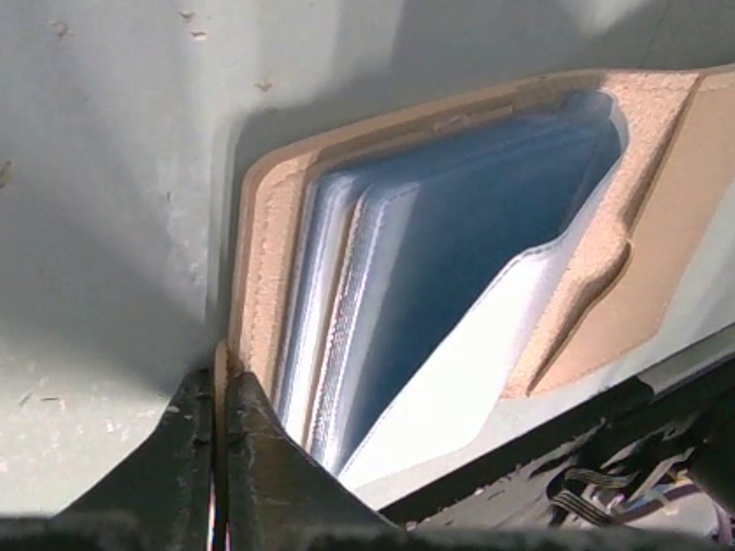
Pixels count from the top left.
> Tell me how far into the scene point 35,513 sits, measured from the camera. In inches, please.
About 5.5 in from the camera.
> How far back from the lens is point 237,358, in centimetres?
It's 14.2 cm away.
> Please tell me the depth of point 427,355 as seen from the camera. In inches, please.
It's roughly 6.7 in from the lens.
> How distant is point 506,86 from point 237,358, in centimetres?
Estimated: 7.1 cm.
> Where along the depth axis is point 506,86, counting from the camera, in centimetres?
The camera is 14.5 cm from point 506,86.
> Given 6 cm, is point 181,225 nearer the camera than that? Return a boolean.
false
